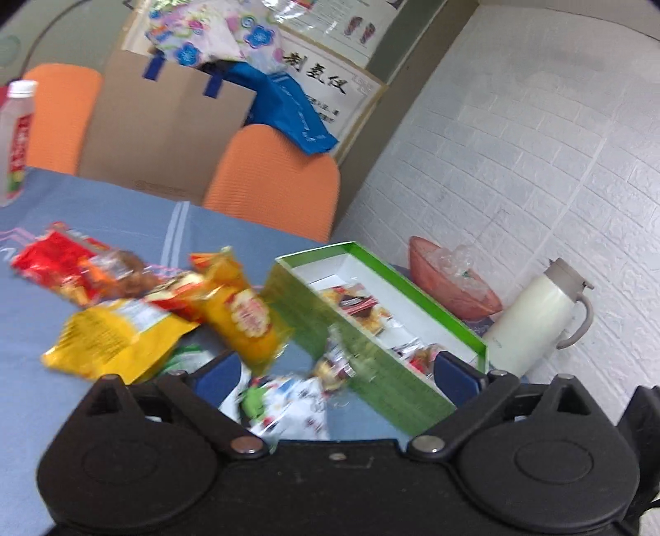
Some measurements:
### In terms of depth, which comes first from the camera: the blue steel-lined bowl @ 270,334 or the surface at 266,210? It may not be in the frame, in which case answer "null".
null

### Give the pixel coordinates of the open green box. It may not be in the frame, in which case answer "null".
371,370

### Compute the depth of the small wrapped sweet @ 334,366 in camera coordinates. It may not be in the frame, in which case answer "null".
approximately 27.2 centimetres

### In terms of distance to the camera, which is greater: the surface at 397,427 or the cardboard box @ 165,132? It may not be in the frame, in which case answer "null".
the cardboard box @ 165,132

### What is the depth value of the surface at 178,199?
approximately 73.4 centimetres

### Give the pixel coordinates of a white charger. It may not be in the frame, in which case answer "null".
null

